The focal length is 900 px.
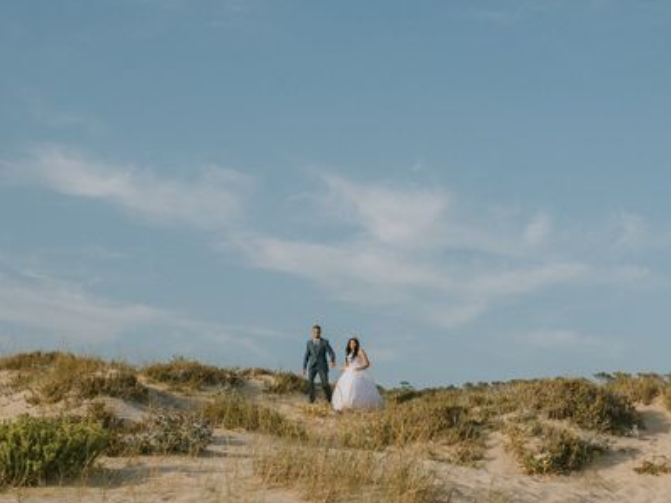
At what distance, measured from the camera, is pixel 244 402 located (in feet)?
56.6

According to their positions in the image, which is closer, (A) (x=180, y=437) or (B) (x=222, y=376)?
(A) (x=180, y=437)

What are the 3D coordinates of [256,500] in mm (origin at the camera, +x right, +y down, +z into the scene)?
(-842, 2689, 9777)

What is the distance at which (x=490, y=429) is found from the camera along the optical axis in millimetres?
17594

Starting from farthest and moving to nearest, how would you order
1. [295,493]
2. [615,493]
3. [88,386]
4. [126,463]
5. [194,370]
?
[194,370] > [88,386] > [615,493] > [126,463] > [295,493]

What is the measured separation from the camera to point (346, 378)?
20.4 meters

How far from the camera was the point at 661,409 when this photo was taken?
1929 cm

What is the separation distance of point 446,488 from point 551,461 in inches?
214

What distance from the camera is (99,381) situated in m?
18.1

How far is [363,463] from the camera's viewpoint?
1055 centimetres

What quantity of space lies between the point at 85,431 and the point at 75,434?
0.25 m

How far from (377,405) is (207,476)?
947 centimetres

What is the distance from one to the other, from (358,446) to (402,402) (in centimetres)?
868

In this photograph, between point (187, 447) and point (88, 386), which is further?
point (88, 386)

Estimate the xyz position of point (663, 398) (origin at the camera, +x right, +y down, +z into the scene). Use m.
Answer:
(7.28, 3.29, 19.49)

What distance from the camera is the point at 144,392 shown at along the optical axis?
18.8 m

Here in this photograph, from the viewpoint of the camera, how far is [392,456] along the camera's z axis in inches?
440

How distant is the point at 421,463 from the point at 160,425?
5.08 m

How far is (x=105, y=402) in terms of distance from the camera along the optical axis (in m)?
17.2

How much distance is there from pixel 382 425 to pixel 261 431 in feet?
8.35

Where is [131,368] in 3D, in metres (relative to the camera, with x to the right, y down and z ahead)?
(-4.66, 2.70, 21.09)

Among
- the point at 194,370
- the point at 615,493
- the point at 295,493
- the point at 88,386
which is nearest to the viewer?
the point at 295,493
